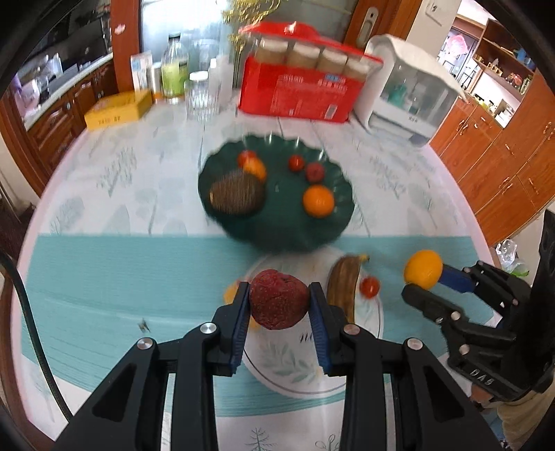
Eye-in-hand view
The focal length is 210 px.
Tell me which of the small red tomato at x=369, y=286 and the surface at x=332, y=151 sits nearer to the lens.
small red tomato at x=369, y=286

Is a white appliance in the frame?
Yep

Find a brown scaly fruit. Give the pixel, then the depth in cm.
x=238, y=194, 25 centimeters

what depth is the dark green scalloped plate at
I need it in cm. No need to be exact. Just the number.
29

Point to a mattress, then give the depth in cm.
Not in frame

